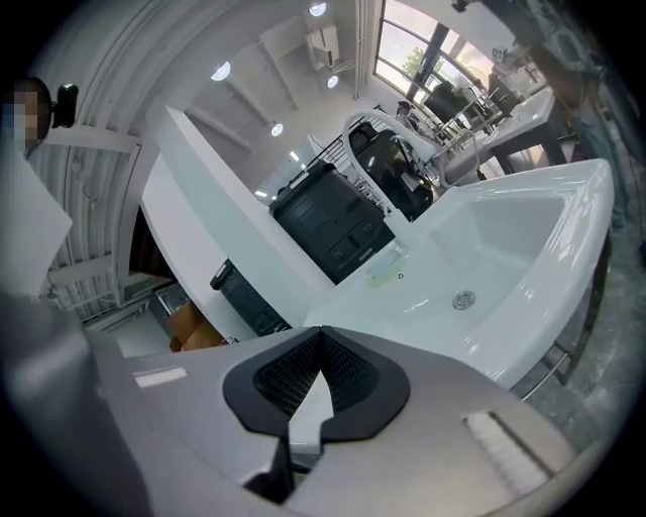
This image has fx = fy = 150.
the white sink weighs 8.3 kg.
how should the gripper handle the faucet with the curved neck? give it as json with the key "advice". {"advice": "approach slowly, hold the neck lightly and don't pull hard on it, since it's fixed in place"}
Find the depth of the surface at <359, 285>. It's 46.3 cm away.
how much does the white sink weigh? the white sink weighs 8.3 kg.
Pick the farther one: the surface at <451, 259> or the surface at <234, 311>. The surface at <234, 311>.
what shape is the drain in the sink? the drain is round.
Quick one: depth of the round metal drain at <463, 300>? Roughly 29.4 cm from the viewpoint.
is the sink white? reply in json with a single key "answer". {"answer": "yes"}
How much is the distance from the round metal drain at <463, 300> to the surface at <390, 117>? Estimated: 42.6 cm.
